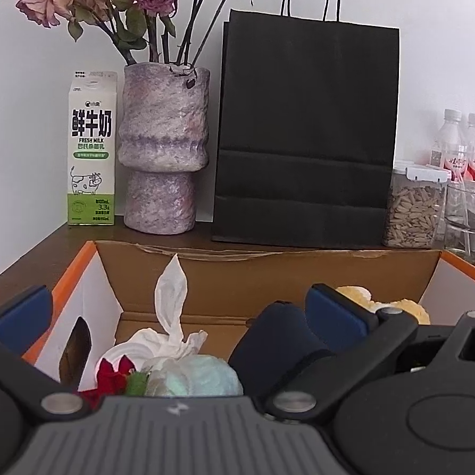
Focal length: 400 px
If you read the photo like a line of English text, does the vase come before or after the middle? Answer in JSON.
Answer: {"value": "before"}
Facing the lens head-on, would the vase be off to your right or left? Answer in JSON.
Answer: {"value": "right"}
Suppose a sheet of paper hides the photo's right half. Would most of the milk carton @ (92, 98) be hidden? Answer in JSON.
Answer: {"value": "no"}
